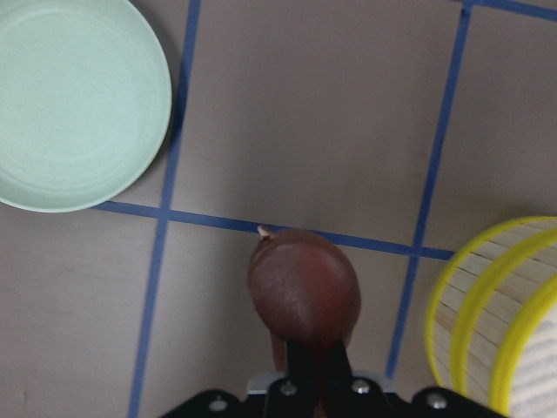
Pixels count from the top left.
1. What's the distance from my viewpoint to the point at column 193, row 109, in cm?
I'd estimate 36.5 centimeters.
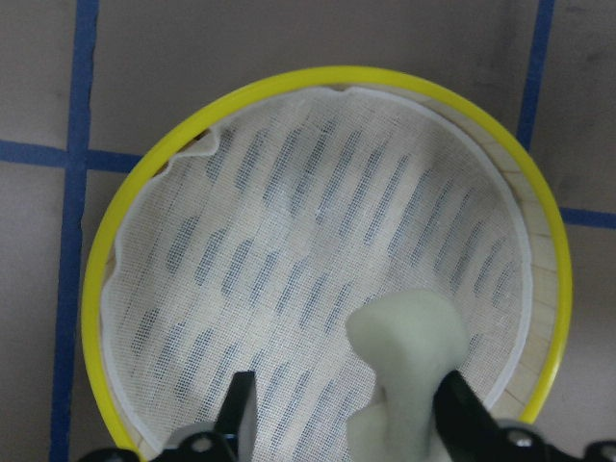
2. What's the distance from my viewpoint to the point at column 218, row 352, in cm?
I'd estimate 23.1 centimeters.
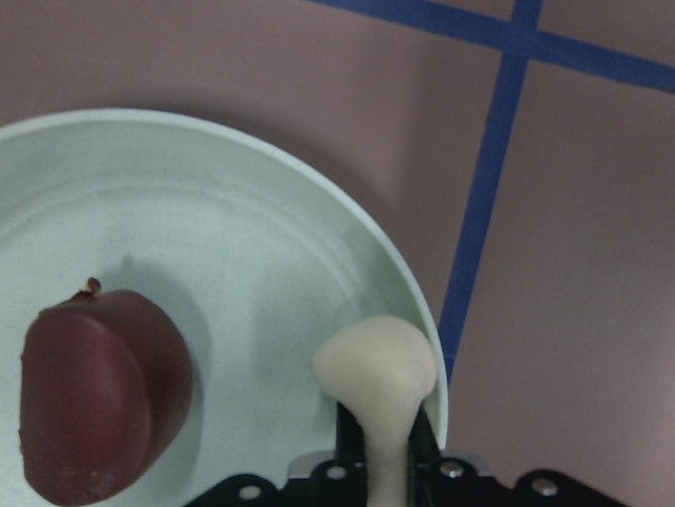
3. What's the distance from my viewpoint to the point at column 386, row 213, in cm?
I'd estimate 17.7 centimeters.
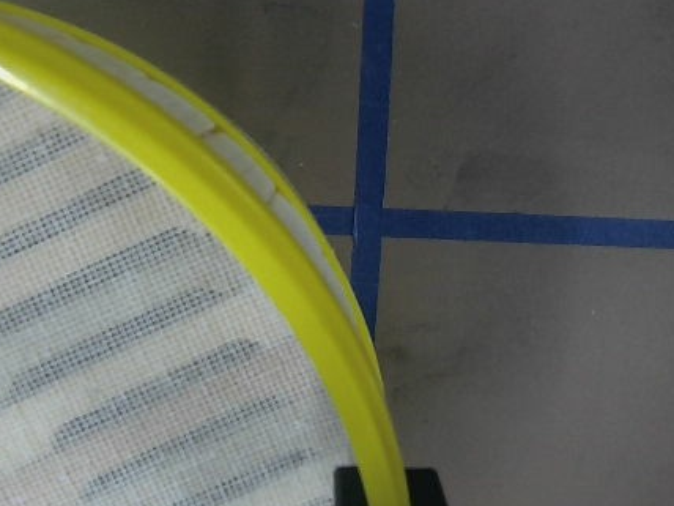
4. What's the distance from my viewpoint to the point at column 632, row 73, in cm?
I'd estimate 23.9 centimeters.
